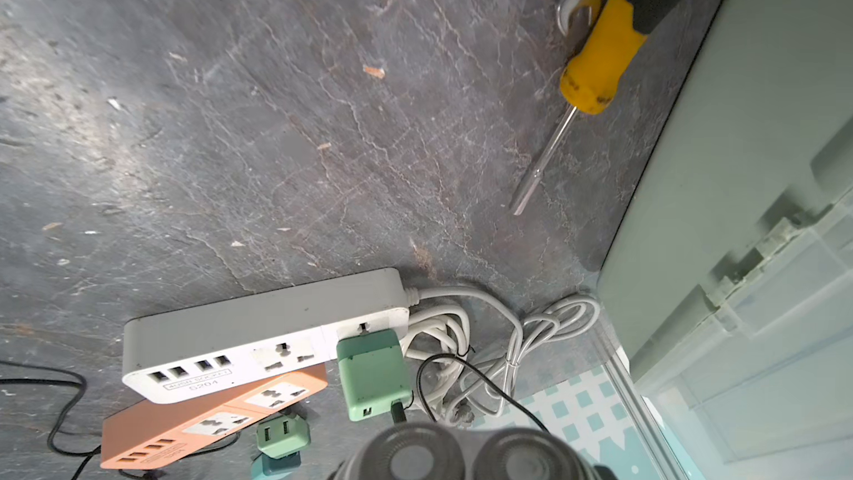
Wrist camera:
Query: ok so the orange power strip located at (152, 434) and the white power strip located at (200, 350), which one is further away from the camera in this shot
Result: The orange power strip.
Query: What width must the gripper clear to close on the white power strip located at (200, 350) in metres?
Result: Approximately 0.054 m.
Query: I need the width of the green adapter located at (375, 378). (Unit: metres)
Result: roughly 0.041 m
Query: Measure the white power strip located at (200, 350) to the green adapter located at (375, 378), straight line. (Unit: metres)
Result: Looks like 0.098 m.
